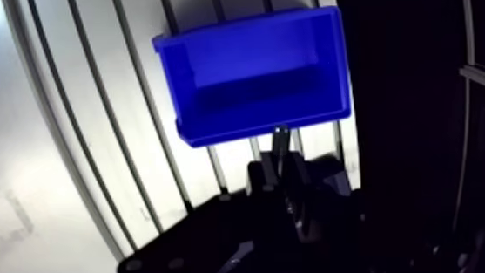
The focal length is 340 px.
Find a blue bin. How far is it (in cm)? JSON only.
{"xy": [255, 68], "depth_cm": 34.9}
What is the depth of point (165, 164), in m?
0.40
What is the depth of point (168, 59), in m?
0.32
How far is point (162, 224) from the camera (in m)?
0.43
